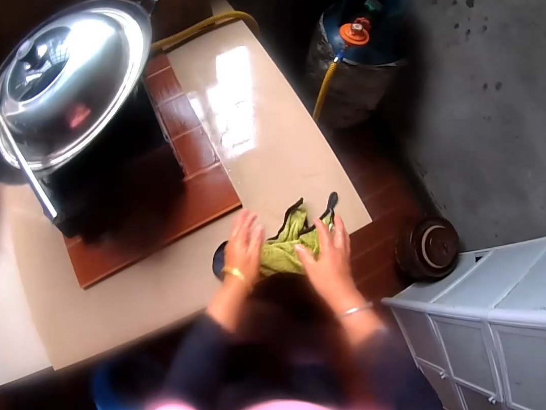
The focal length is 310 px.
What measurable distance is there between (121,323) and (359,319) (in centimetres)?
48.9

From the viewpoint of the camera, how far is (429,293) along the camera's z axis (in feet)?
3.08

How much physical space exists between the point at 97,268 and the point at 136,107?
0.34m

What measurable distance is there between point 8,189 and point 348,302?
2.676ft

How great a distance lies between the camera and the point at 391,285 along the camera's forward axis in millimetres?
1223

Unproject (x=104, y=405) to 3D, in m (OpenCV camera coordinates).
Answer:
(-0.560, 0.671, 0.767)

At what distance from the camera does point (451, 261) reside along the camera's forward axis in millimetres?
990

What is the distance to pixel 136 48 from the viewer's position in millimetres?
449

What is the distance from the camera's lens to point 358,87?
96.2cm

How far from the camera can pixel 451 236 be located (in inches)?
39.53

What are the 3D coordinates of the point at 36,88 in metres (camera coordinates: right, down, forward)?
(-0.370, -0.191, 0.359)

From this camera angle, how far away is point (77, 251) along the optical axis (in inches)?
22.48

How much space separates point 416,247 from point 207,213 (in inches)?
31.11

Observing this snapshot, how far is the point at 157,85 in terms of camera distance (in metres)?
0.69

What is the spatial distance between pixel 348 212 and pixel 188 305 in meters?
0.38

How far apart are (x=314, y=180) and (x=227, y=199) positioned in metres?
0.18

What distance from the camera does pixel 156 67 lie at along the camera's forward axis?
69.4cm

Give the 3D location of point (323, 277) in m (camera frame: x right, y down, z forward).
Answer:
(0.076, 0.108, 0.453)
